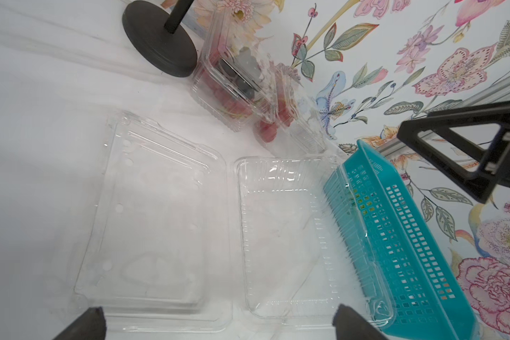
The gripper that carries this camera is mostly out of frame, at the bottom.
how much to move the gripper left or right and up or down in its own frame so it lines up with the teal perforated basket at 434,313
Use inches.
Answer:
To line the gripper up with the teal perforated basket at 434,313 in its own frame, it should move 11.9 inches right and 8.4 inches down.
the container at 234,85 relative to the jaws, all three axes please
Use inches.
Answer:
0.7 inches right, 2.3 inches up and 10.5 inches forward from the fingertips.
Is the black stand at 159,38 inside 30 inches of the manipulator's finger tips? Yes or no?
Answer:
Yes
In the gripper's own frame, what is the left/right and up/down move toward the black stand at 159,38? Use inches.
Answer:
The alignment correction needed for the black stand at 159,38 in gripper coordinates is 3.2 inches left and 4.3 inches up.
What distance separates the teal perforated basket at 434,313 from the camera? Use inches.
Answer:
Close to 13.2 inches.
